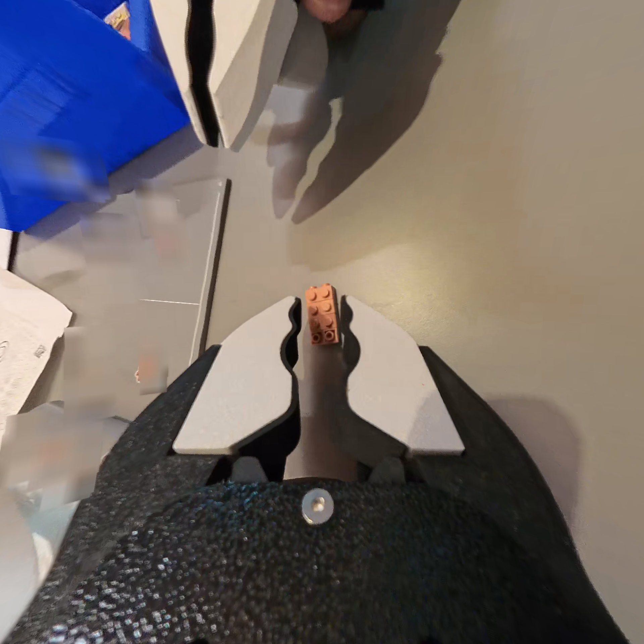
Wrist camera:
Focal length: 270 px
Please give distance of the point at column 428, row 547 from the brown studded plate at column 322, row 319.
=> Around 0.114 m.
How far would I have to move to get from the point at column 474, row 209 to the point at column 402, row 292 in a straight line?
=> Around 0.052 m.
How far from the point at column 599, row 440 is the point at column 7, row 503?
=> Around 0.442 m.
